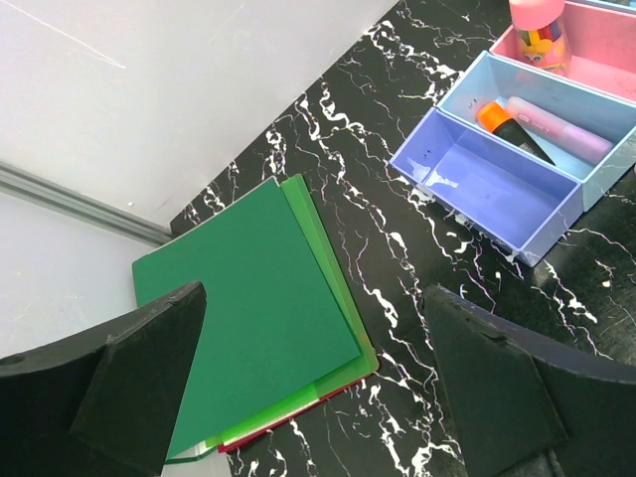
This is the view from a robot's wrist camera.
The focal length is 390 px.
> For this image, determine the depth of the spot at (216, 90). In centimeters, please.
59.9 centimeters
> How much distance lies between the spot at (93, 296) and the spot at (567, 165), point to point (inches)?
24.2 inches
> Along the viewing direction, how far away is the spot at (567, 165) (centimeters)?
38.7 centimeters
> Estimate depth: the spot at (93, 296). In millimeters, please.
548 millimeters
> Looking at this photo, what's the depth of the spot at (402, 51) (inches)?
22.3 inches
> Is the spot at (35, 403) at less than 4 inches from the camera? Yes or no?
yes
